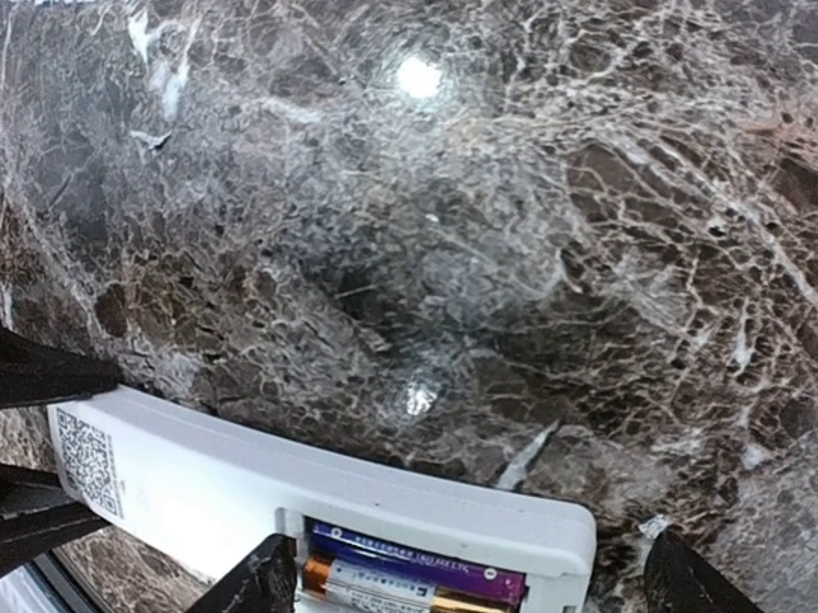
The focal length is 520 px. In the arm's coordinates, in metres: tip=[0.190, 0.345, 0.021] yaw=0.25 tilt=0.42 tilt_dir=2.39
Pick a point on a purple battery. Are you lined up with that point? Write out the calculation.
Purple battery: at (450, 572)
Where the gripper would land: (471, 564)
Gap right in the image ≈ -0.002 m
Gap up in the image ≈ 0.003 m
Image right, in the arm's axes = (cos(yaw), sin(yaw)) = (cos(0.25), sin(0.25)) = (0.969, 0.247)
Image up, in the arm's axes = (-sin(yaw), cos(yaw)) = (-0.247, 0.969)
Move = gap right * image right + gap up * image up = -0.002 * (0.969, 0.247) + 0.003 * (-0.247, 0.969) = (-0.003, 0.002) m
New position = tip + move = (0.190, 0.345) + (-0.003, 0.002) = (0.187, 0.347) m
Length of the move = sqrt((-0.003)^2 + 0.002^2) = 0.004 m
Lined up (within 0.02 m)? 0.004 < 0.02, so yes
